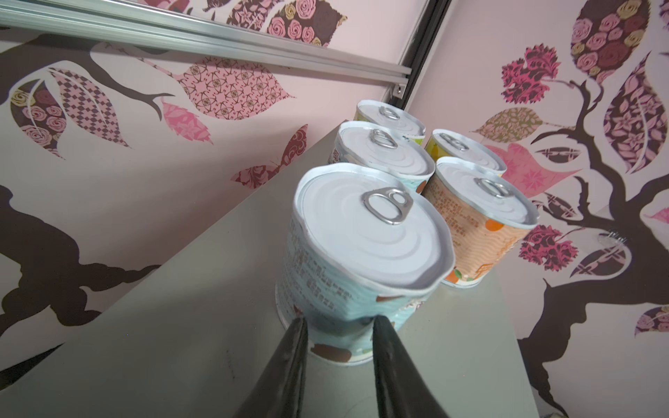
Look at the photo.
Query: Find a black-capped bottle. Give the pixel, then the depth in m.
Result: not in frame
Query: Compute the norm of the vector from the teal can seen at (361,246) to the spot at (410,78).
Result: 0.535 m
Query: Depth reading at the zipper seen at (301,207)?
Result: not in frame
